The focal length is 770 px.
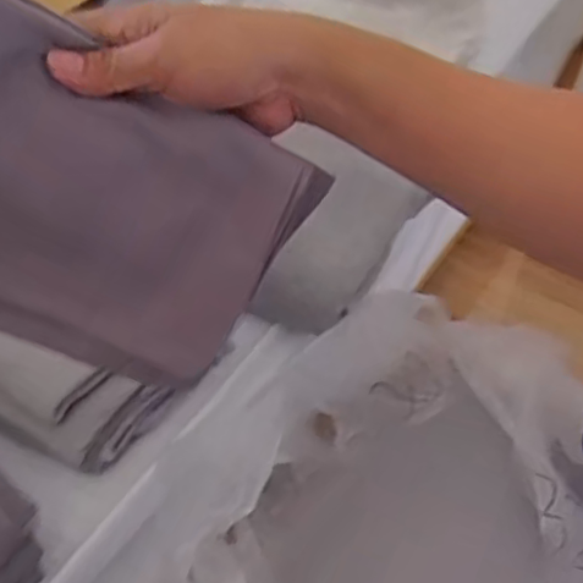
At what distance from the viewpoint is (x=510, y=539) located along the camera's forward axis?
0.55 metres

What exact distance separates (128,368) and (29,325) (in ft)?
0.19

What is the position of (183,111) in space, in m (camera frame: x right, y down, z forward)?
(-0.051, -0.084, 0.378)

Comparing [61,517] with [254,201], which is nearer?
[254,201]

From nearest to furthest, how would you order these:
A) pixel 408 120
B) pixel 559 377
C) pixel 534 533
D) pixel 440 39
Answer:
pixel 408 120 → pixel 534 533 → pixel 559 377 → pixel 440 39

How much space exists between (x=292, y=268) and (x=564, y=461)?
0.957 ft

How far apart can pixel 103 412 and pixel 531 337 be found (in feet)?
1.32

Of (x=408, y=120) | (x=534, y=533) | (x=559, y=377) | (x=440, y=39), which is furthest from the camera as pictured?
(x=440, y=39)

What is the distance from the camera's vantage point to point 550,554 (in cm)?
53.4

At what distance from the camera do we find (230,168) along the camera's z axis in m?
0.39

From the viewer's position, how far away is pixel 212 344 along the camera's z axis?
0.43 meters

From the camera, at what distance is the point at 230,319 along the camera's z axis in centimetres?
41.9

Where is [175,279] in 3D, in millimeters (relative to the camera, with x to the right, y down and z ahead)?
(-60, -5, 405)

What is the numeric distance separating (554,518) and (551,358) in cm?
21.0

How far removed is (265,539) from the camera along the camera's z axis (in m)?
0.58

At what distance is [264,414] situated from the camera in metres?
0.53

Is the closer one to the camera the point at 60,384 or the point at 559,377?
the point at 60,384

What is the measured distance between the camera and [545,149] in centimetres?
36.4

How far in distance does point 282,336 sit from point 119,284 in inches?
9.42

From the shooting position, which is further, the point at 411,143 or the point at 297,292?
the point at 297,292

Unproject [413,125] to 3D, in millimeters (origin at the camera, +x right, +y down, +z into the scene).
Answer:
(59, -79, 375)

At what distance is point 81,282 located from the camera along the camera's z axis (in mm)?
409

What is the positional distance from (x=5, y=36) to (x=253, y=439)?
28.7 centimetres
